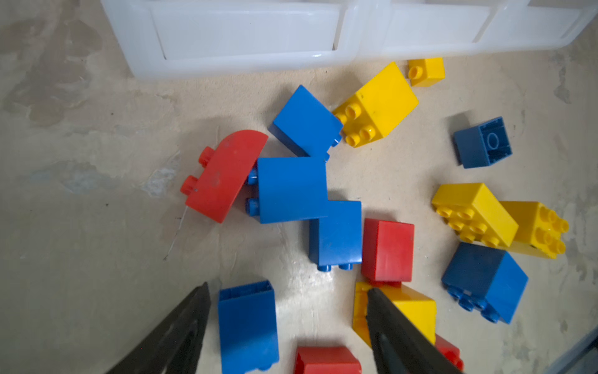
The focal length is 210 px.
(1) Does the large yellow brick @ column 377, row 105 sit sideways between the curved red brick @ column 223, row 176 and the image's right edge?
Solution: yes
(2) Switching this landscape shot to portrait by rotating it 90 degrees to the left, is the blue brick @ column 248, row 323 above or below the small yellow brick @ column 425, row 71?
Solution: below
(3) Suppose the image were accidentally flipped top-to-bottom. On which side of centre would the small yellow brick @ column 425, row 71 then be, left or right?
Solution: right
